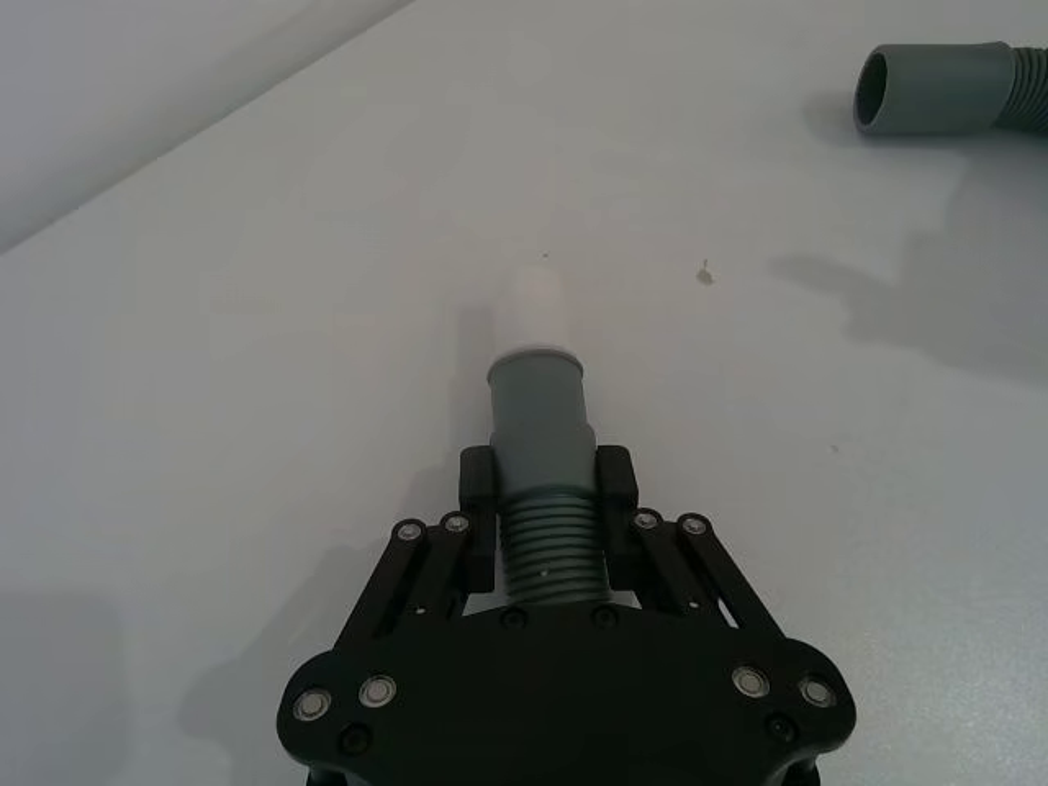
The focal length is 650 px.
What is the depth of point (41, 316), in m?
0.187
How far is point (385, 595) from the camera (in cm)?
13.3
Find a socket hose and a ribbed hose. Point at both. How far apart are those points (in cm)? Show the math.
Socket hose: at (919, 89), depth ≈ 22.6 cm
Ribbed hose: at (1017, 115), depth ≈ 23.4 cm
Offset in the image plane ≈ 4.1 cm
Depth offset = 23.4 - 22.6 = 0.8 cm
Straight-line distance = √(offset in the image plane² + depth offset²) = √(4.1² + 0.8²) = 4.2 cm
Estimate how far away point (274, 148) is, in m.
0.218
